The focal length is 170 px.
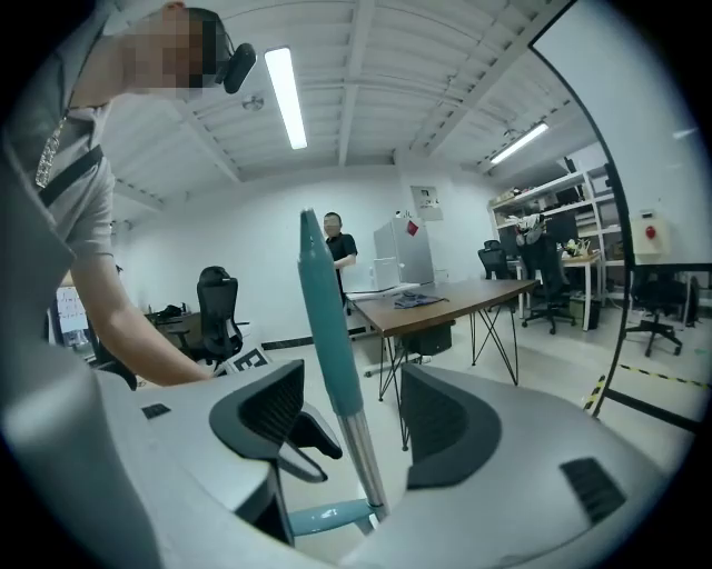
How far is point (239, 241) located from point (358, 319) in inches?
82.59

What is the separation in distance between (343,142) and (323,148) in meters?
0.408

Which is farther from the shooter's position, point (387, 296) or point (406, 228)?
point (406, 228)

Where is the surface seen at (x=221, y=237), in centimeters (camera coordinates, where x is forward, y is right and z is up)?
(214.7, -197.4, 68.6)

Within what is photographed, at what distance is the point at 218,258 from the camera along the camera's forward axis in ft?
7.048

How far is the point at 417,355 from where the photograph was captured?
4.937 feet

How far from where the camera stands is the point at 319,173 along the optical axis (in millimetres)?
2311

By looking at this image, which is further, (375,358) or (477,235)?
(477,235)

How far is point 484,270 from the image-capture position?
8.376 ft

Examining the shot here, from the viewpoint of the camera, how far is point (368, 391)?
1182 millimetres

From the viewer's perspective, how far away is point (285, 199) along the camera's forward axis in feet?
7.396

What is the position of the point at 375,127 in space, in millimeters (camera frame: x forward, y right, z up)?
(1822, 323, 2138)

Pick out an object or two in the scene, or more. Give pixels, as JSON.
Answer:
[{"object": "teal handle", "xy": [328, 323]}]

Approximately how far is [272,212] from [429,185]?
2.493 metres

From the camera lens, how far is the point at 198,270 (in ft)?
6.908

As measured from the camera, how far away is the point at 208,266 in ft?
6.985

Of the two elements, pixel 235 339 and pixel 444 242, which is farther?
pixel 444 242

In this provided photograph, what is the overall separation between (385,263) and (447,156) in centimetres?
296.7
